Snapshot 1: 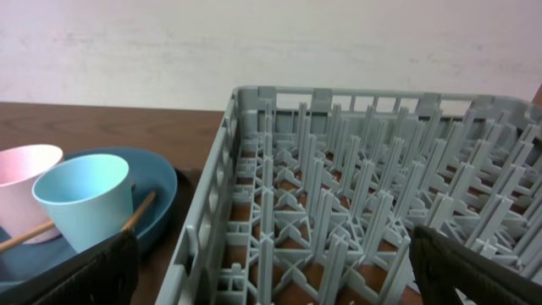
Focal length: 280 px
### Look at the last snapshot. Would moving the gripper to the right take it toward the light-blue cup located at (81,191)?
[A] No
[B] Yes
A

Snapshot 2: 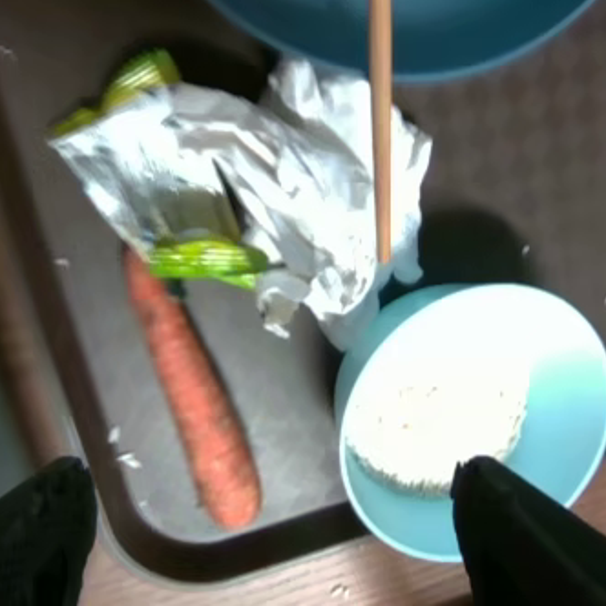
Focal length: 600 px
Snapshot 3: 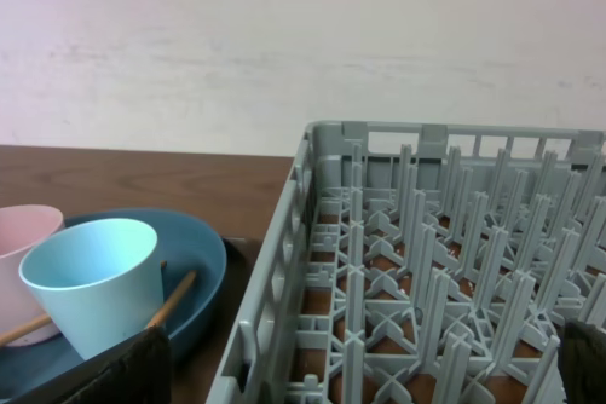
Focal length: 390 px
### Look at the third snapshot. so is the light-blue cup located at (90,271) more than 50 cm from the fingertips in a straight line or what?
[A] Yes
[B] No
B

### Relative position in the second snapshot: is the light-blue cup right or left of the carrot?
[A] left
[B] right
B

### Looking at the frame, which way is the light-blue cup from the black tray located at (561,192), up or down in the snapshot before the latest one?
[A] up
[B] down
B

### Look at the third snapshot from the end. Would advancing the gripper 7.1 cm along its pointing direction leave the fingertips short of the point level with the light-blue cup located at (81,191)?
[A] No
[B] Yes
B

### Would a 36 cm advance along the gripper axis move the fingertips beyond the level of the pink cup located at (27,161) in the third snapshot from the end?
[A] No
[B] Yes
B

